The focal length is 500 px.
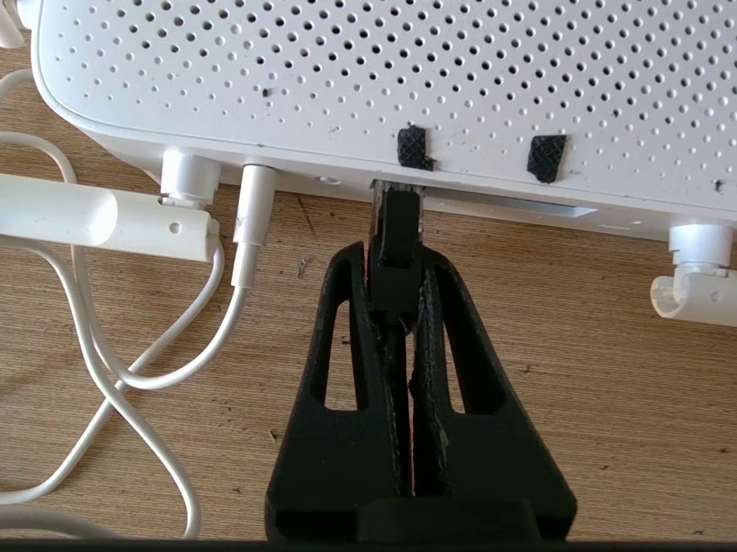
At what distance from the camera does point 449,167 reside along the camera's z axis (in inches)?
5.14

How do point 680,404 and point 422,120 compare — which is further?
point 680,404

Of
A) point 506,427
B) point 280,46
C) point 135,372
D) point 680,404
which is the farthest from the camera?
point 680,404

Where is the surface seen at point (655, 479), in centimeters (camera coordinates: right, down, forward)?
(9.9, 7.1, 17.6)

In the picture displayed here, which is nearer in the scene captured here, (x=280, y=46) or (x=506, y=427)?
(x=506, y=427)

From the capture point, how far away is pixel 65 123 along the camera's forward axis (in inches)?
6.34

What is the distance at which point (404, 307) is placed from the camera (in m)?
0.116

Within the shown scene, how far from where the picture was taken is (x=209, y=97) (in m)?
0.124

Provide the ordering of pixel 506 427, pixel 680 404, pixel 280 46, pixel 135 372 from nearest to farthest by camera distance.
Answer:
pixel 506 427 < pixel 280 46 < pixel 135 372 < pixel 680 404

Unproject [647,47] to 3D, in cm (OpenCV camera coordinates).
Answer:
(7.4, -6.1, 13.8)

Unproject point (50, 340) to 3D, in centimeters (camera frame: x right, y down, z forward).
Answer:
(-10.3, 2.1, 15.7)

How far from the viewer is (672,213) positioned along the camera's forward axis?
141mm

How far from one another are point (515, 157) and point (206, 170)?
8.2 cm

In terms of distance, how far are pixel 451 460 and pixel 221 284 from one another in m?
0.110

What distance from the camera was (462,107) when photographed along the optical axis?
0.430 ft

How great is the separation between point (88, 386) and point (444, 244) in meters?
0.126

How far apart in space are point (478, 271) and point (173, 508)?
127mm

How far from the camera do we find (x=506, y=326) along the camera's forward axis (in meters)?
0.174

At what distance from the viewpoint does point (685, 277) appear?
0.151 m

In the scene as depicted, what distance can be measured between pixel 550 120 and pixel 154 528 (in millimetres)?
170

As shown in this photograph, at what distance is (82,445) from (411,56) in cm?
15.2

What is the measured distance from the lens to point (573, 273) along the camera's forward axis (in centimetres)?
17.9
